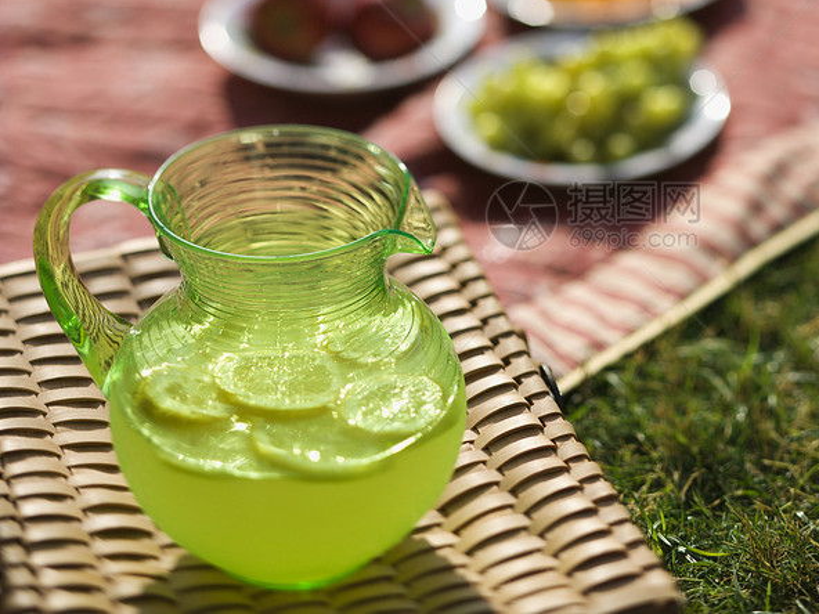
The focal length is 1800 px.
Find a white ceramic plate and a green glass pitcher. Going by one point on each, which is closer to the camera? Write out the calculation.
White ceramic plate: pixel (567, 173), depth ≈ 128.9 cm
Green glass pitcher: pixel (271, 354), depth ≈ 82.7 cm
Compare the depths: 82.7 < 128.9
Answer: green glass pitcher
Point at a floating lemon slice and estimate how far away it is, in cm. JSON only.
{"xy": [317, 445], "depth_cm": 80.3}
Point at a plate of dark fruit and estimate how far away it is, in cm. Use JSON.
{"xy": [342, 21], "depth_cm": 148.4}
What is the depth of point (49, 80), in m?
1.40
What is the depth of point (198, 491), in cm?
80.2
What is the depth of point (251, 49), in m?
1.44
